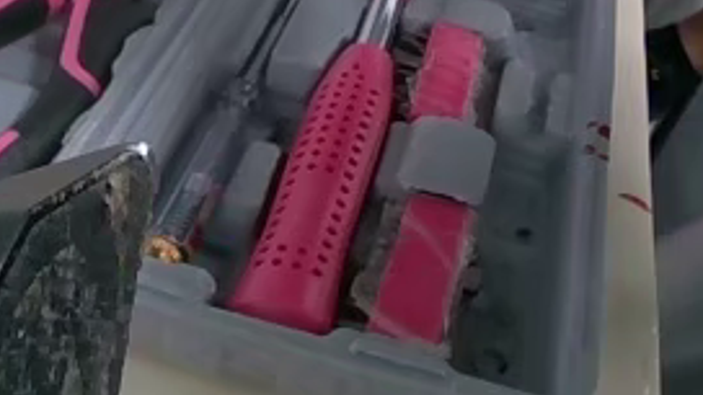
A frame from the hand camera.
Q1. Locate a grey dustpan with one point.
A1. I don't see any grey dustpan in this image.

